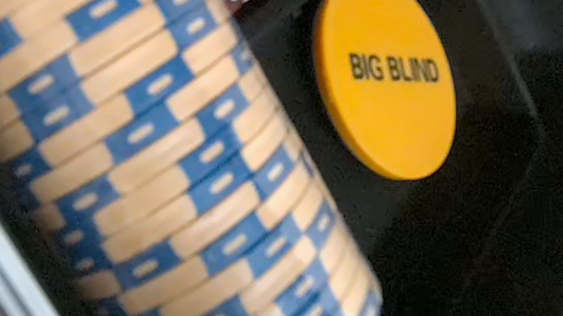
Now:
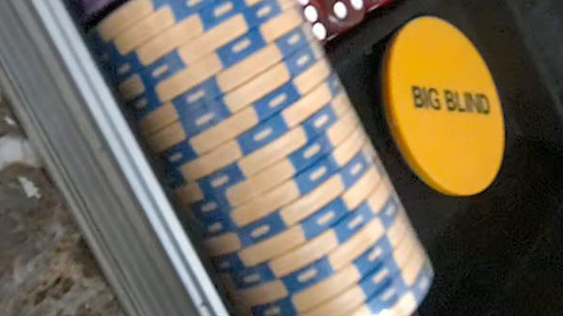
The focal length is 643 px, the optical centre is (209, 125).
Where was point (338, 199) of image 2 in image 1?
[252, 216]
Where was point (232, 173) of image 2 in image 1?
[102, 189]
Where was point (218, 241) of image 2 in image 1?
[90, 282]
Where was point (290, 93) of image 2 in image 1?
[178, 72]
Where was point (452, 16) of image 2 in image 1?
out of view
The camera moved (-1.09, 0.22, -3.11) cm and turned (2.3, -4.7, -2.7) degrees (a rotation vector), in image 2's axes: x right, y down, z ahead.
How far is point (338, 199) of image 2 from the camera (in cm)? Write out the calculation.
Same point in image 1: (252, 216)
Lens distortion: small
With the camera's turn undone = (252, 216) rotated by (-2.3, 4.7, 2.7) degrees = (301, 247)
Parallax in y = 247 - 199 = 48 px
Pixels from centre = 247 - 125 = 122 px
Depth = (focal length × move down - pixels from centre × move ahead) / parallax = (643 × 0.22 - 122 × (-3.11)) / 48 = (141.46 - (-379.42)) / 48 = 520.88 / 48 = 10.9 cm
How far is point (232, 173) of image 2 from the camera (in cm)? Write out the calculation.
Same point in image 1: (102, 189)
Lens distortion: small
With the camera's turn undone = (102, 189) rotated by (-2.3, 4.7, 2.7) degrees = (152, 211)
Parallax in x = 152 - 232 = -80 px
Pixels from centre = 152 - 209 = -57 px
Depth = (focal length × move right - pixels from centre × move ahead) / parallax = (643 × (-1.09) - (-57) × (-3.11)) / (-80) = (-700.87 - 177.27) / (-80) = -878.14 / (-80) = 11.0 cm
